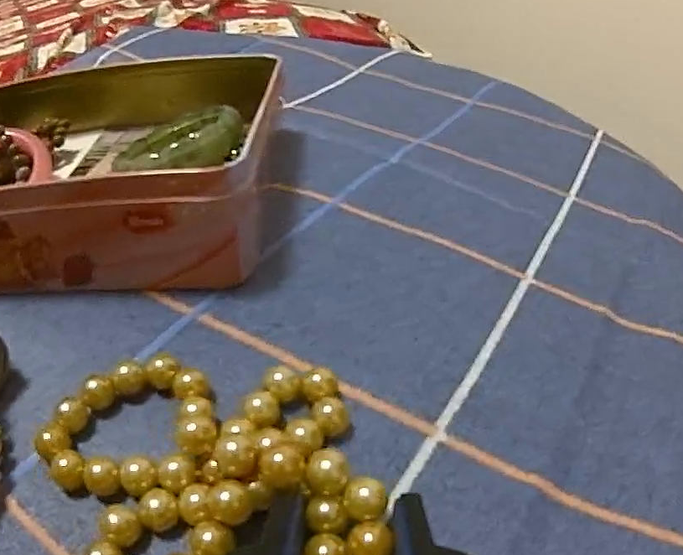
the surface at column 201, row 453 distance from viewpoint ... 127 mm
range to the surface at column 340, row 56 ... 402 mm
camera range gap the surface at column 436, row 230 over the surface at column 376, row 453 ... 88 mm
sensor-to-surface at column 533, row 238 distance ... 226 mm
